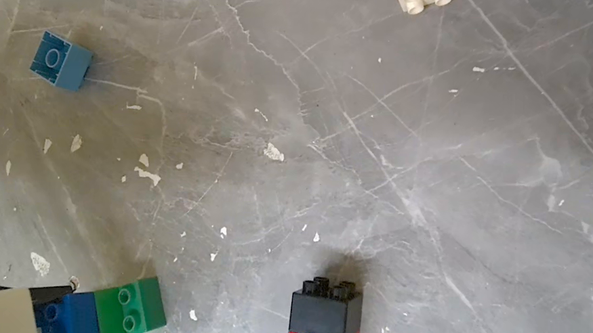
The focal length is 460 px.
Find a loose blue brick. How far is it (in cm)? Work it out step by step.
Position in the image: (59, 63)
Endpoints: (36, 51), (86, 74)
Apparent size = √((86 − 36)² + (74 − 51)²) = 55 px
Actual size ≈ 4.2 cm
Distance = focal length × actual size ÷ apparent size = 460 × 4.2 ÷ 55 = 35.1 cm
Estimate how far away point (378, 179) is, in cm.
27.4
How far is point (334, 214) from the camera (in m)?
0.28
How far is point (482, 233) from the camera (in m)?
0.25
